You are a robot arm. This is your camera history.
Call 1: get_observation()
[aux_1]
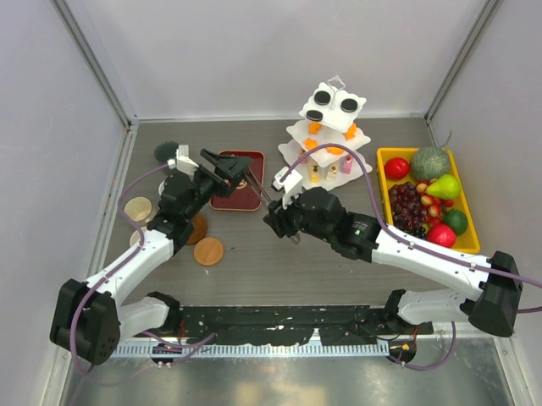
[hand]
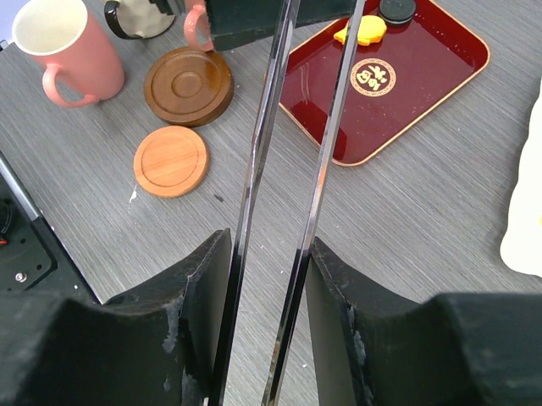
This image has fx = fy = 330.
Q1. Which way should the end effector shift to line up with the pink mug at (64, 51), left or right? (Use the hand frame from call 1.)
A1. Left

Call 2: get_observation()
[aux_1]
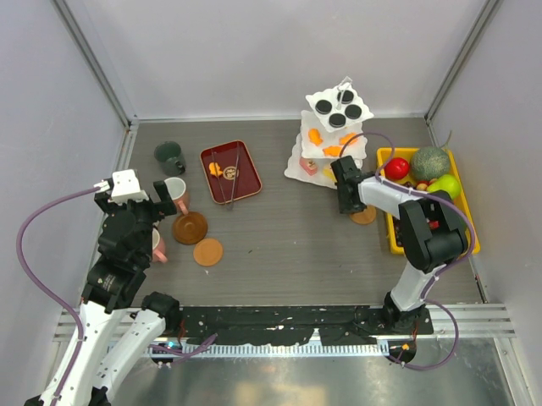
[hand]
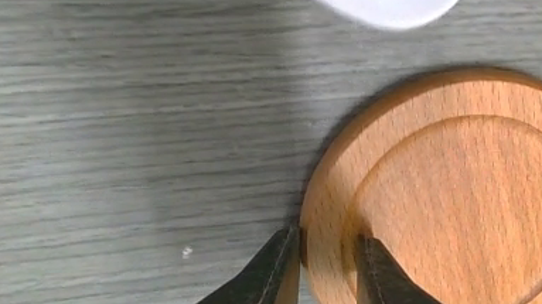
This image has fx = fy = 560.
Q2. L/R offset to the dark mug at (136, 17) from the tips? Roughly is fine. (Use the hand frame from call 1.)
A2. Left 172 millimetres

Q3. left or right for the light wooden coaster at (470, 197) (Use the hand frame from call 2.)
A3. Right

